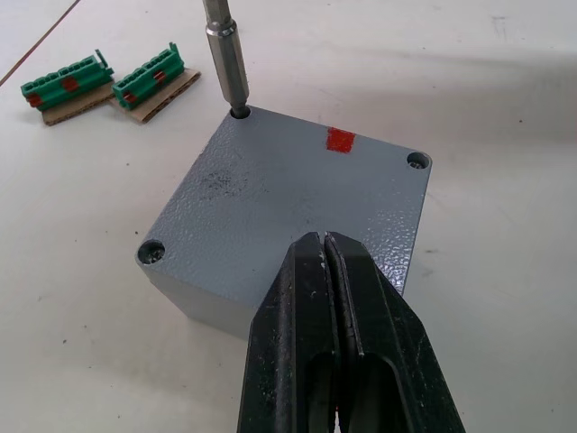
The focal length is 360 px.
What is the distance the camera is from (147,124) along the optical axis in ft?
0.690

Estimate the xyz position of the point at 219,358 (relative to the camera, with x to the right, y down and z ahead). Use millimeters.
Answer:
(-28, 58, 144)

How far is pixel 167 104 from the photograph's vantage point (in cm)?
21.7

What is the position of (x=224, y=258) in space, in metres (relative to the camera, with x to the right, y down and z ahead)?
(-0.019, 0.013, 0.104)

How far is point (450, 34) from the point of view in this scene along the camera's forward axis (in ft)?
0.842

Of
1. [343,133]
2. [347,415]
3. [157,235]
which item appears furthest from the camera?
[343,133]

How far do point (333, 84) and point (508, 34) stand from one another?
5.67 inches

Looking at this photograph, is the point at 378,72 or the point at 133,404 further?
the point at 378,72

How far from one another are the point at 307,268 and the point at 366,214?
0.145ft

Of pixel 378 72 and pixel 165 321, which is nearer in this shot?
pixel 165 321

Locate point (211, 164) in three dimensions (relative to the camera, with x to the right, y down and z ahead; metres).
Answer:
(-0.026, -0.017, 0.122)

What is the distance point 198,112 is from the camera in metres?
0.215

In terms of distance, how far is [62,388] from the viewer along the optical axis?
0.139 meters

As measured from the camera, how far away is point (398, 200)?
0.378ft

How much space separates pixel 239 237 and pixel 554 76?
0.824 feet

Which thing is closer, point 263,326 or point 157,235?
point 263,326

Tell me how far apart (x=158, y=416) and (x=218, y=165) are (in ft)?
0.321

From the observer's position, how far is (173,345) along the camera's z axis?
0.480 ft

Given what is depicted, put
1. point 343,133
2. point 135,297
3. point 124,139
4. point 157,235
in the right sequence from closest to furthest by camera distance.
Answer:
point 157,235 < point 343,133 < point 135,297 < point 124,139

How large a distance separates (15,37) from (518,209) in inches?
13.55

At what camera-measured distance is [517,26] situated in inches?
10.33

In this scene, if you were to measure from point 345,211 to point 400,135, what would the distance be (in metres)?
0.114

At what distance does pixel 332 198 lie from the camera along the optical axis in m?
0.115
